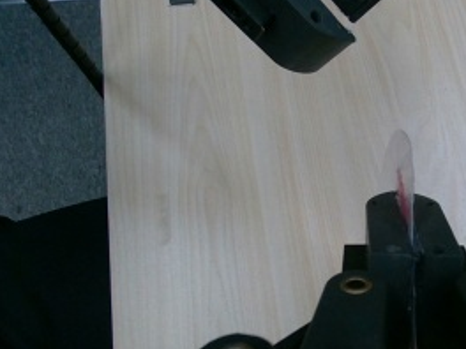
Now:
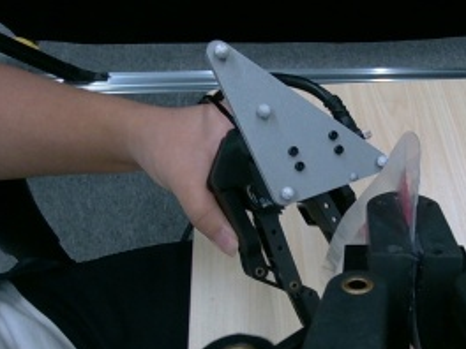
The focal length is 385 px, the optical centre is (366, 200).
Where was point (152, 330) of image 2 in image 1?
[87, 314]
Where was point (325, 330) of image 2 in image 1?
on the gripper
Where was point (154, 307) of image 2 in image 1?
[86, 285]
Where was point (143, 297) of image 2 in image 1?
[71, 273]
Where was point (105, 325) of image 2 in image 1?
[20, 315]
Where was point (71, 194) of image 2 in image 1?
[19, 130]
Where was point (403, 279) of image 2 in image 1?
on the gripper
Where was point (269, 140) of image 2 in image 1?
out of view
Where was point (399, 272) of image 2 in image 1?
on the gripper
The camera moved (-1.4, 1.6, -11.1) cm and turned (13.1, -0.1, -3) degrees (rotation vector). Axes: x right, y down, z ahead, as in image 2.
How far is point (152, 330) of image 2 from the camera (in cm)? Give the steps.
Match in image 1: (87, 314)
Lens distortion: small
Corrected for the turn = (87, 314) rotated by (-13.1, 0.1, 3) degrees = (52, 401)
Parallax in x = 52 − 152 = -100 px
Pixels from centre = 52 − 366 = -314 px
Depth = (focal length × move right − pixels from centre × move ahead) ÷ parallax = (385 × (-1.4) − (-314) × (-11.1)) ÷ (-100) = (-539 − 3485.4) ÷ (-100) = -4024.4 ÷ (-100) = 40.2 cm
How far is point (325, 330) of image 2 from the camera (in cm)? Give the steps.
Match in image 1: it moves with the camera, so can't triangulate
Depth by eye ≈ 5.9 cm
